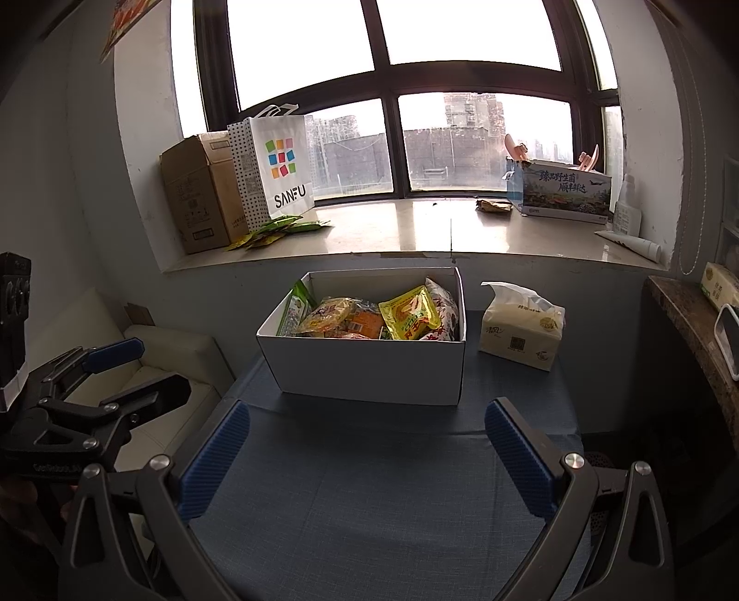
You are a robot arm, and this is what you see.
Q: For the log: distance between the spot at 348,122 and the spot at 390,234? Use cm. A rough figure will do. Format: JSON
A: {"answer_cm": 62}
Q: How much farther into the scene does the spot at 332,165 lie than the spot at 390,234? Use cm. A rough figure will do. Format: JSON
A: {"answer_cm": 38}
Q: Of the spot at 348,122 and the spot at 600,239, which lies nearer to the camera? Format: JSON
A: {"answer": "spot at 600,239"}
Q: How far is the spot at 493,175 to the spot at 332,165? Use cm. A rough figure will do. Format: JSON
A: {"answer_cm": 63}
Q: How far is the spot at 256,224 from me, looking through this camera? Use cm. A rough figure will do. Format: JSON
A: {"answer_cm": 89}
